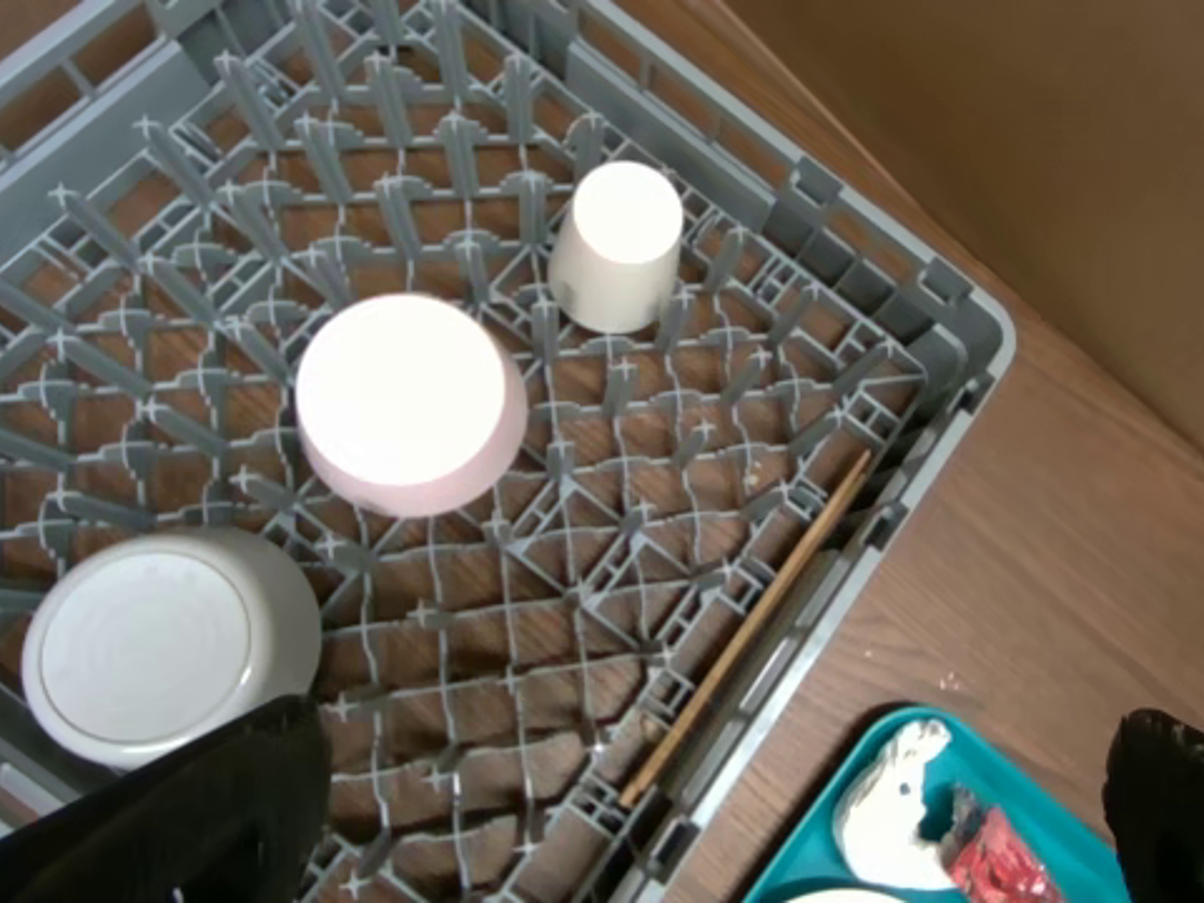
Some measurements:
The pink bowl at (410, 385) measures 11cm across.
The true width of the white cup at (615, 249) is 6cm.
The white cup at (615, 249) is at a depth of 42cm.
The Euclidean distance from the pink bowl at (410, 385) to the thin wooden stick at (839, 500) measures 26cm.
